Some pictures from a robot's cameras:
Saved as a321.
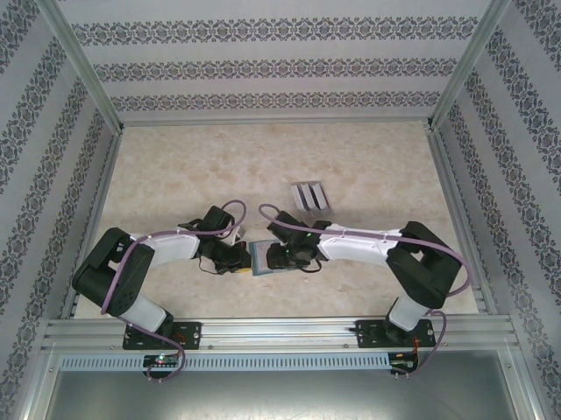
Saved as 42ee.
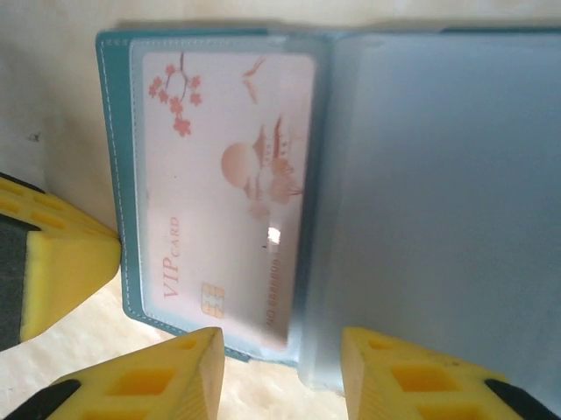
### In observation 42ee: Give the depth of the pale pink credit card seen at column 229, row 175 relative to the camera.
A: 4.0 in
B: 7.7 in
A

